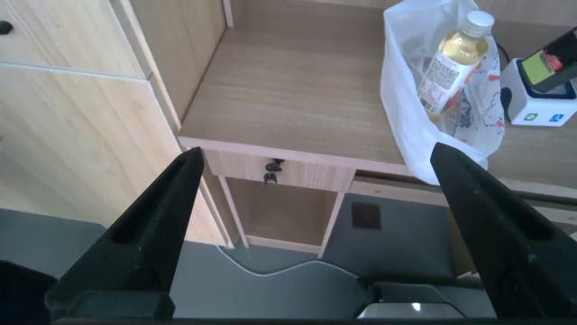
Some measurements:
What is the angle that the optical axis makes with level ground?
56°
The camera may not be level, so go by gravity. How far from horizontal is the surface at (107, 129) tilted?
90°
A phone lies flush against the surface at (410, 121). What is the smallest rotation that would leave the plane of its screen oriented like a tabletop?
75°
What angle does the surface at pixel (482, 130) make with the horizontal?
88°
